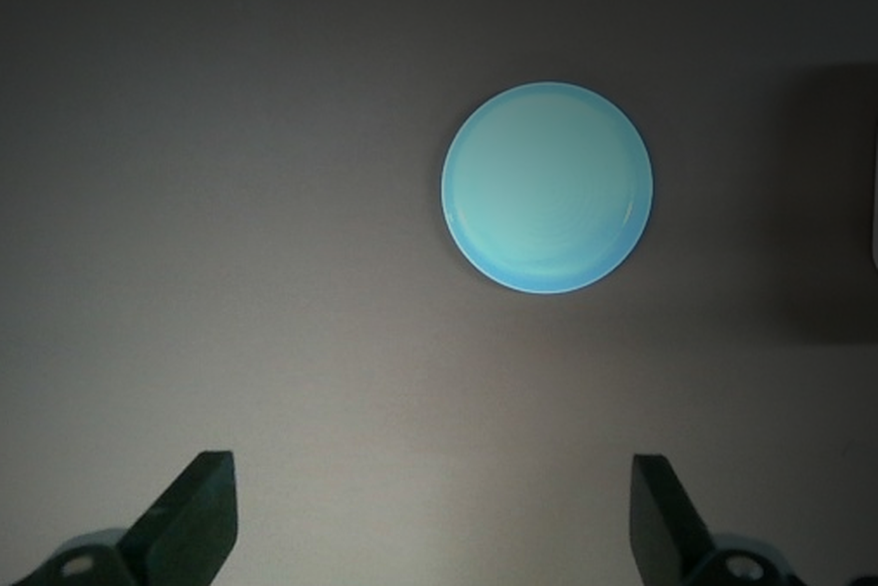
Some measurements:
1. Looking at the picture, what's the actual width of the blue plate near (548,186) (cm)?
19
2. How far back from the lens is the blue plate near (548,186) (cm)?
60
